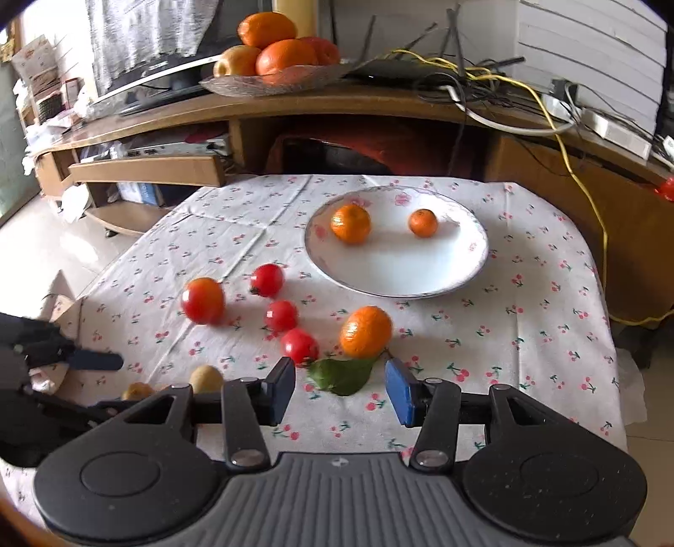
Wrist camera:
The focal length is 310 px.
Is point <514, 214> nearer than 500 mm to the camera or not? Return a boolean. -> true
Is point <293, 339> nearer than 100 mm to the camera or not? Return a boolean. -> false
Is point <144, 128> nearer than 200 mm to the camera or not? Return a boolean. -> false
